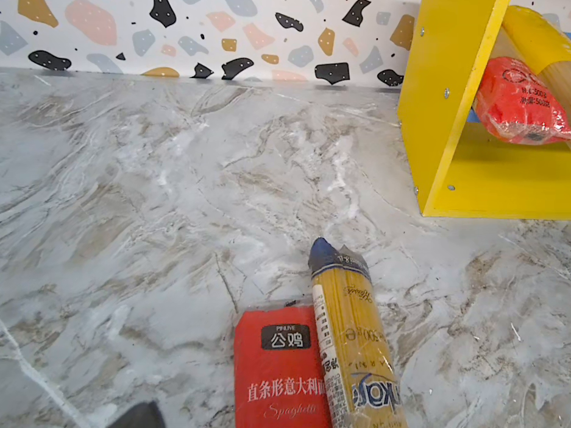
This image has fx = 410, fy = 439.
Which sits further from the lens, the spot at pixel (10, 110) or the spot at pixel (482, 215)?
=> The spot at pixel (10, 110)
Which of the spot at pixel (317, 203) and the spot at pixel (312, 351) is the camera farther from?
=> The spot at pixel (317, 203)
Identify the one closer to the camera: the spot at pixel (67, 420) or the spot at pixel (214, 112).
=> The spot at pixel (67, 420)
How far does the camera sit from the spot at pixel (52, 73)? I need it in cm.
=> 64.2 cm
